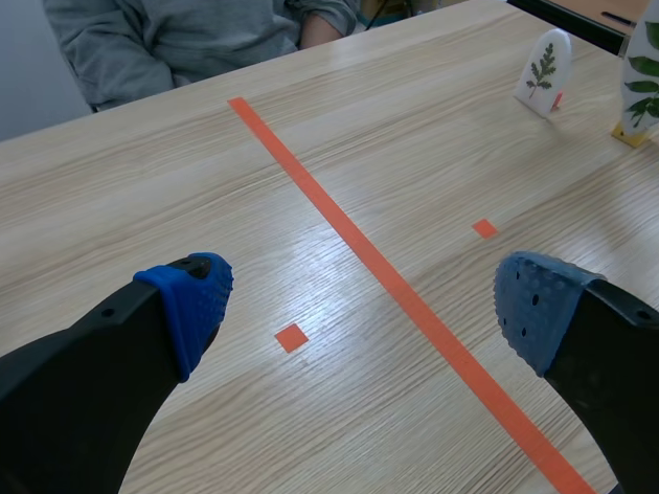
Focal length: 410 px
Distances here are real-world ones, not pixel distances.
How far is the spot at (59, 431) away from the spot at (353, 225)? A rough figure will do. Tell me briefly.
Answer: Around 35 cm.
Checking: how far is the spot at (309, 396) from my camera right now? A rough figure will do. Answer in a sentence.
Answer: The depth is 30 cm.
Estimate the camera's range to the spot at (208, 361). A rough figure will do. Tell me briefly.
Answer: Somewhere near 32 cm.
